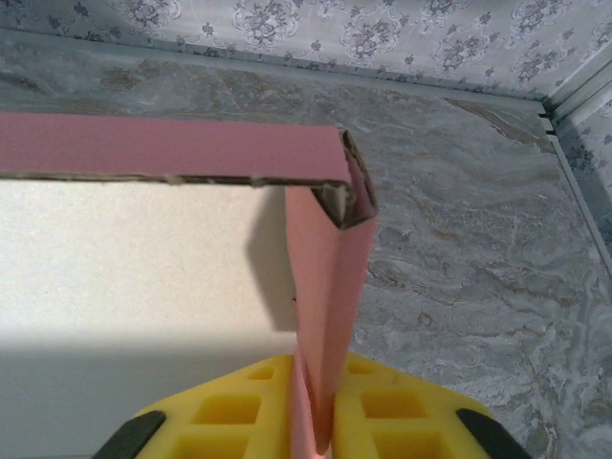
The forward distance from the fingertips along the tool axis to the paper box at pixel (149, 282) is 0.02 metres.
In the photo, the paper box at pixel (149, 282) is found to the left of the gripper.
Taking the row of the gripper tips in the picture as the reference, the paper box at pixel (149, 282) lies above it.
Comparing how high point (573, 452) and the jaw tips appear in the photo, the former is lower.
